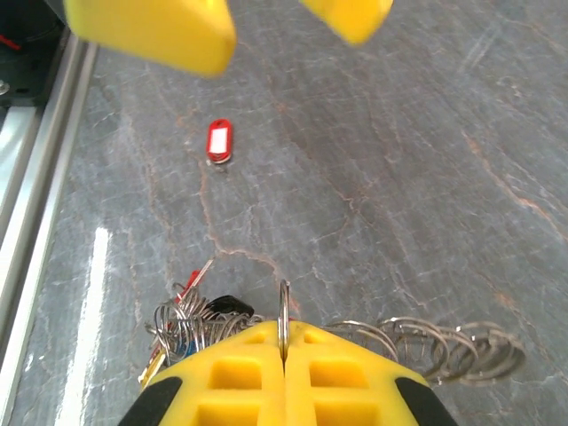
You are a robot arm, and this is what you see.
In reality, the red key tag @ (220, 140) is 2 cm wide.
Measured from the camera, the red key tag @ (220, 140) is 32 cm away.
